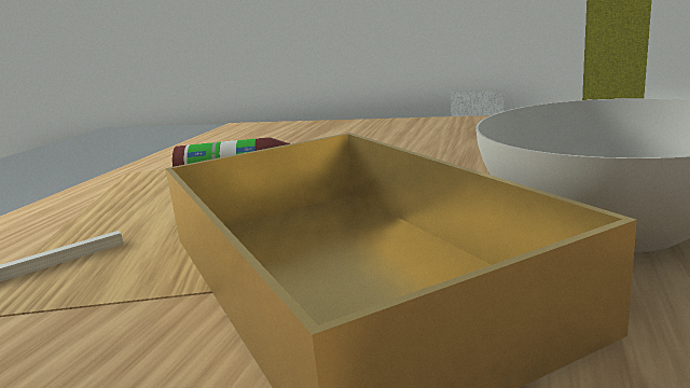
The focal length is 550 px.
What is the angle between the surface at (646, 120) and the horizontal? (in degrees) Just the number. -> 74
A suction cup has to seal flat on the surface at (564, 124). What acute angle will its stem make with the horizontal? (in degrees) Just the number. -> 17
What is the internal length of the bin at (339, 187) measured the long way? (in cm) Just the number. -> 34
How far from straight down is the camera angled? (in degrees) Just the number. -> 72
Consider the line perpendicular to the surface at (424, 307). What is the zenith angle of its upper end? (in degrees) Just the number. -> 90
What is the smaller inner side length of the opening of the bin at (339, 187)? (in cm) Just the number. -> 19
